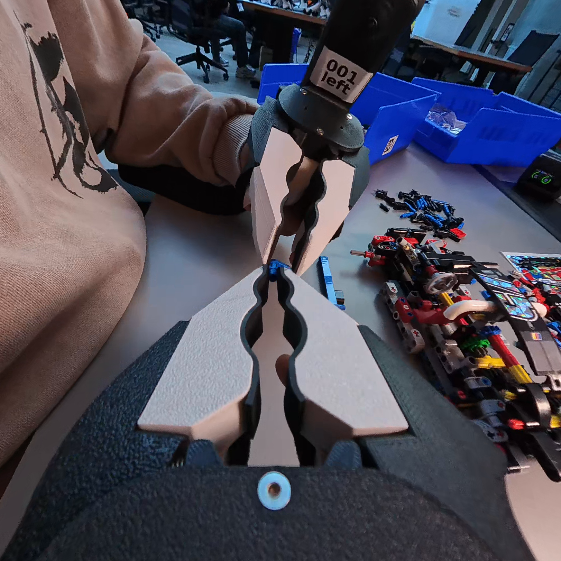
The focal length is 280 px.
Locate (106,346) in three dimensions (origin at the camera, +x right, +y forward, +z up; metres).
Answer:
(-0.122, 0.191, -0.046)

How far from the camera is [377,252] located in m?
0.289

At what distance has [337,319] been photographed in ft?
0.318

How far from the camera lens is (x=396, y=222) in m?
0.386

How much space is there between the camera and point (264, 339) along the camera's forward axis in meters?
0.217

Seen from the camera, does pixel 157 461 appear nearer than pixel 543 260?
Yes

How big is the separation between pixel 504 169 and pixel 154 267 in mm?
755

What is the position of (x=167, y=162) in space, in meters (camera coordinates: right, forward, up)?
(-0.132, 0.330, 0.137)

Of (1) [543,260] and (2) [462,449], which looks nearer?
(2) [462,449]

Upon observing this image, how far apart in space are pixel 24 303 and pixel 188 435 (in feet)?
0.449

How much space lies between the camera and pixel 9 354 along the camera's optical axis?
134mm

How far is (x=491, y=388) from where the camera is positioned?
7.46 inches

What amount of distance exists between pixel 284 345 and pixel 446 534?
0.176 meters

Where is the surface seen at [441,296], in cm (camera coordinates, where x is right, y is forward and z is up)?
(14.4, 25.1, -1.5)

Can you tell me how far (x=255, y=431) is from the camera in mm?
159

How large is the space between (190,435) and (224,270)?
21.1 centimetres

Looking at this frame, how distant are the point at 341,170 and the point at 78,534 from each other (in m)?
0.213

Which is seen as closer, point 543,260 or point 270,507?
point 270,507

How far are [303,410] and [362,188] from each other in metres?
0.173

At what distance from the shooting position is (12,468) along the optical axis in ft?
0.457

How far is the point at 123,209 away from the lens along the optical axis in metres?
0.259
